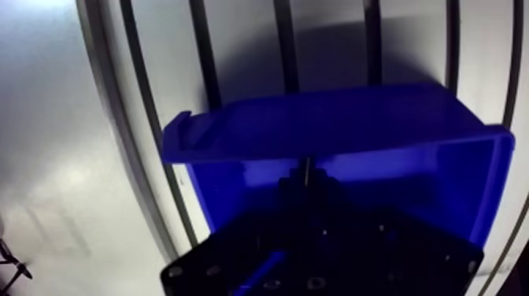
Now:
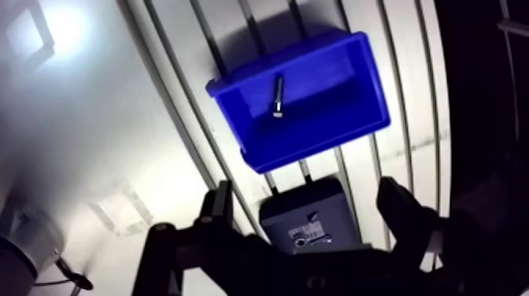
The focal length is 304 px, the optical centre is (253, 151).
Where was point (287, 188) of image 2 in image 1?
hidden
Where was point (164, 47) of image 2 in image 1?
[126, 31]
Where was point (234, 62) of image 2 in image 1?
[238, 91]
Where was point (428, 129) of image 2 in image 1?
[491, 259]
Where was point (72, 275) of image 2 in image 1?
[11, 259]
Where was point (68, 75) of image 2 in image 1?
[5, 43]
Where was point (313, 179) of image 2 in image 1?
hidden
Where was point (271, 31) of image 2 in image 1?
[318, 52]
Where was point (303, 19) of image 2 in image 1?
[383, 46]
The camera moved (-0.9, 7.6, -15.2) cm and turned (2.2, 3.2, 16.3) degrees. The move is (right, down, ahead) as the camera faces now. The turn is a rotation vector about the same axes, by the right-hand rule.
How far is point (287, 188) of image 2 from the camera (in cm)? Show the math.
Same point in image 1: hidden, so can't triangulate
Estimated depth ~ 41.9 cm
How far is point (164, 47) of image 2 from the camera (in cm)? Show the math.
Same point in image 1: (126, 31)
Lens distortion: too large to triangulate
Estimated depth ~ 32.8 cm
